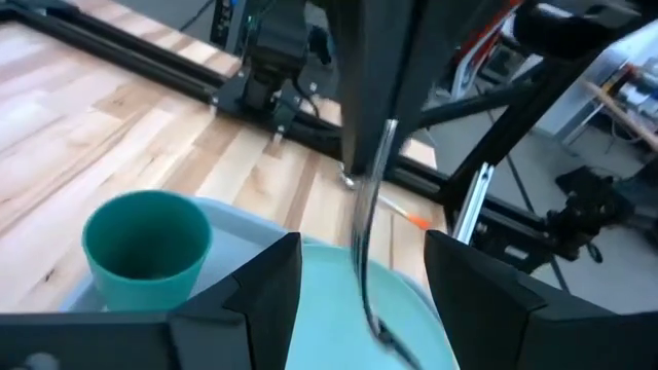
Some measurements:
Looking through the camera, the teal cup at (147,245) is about 27.8 cm away.
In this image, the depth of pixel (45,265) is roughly 28.4 cm.
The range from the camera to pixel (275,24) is 42.9 cm.
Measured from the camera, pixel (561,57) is 13.8 cm away.
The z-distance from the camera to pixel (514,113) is 45.7 cm.
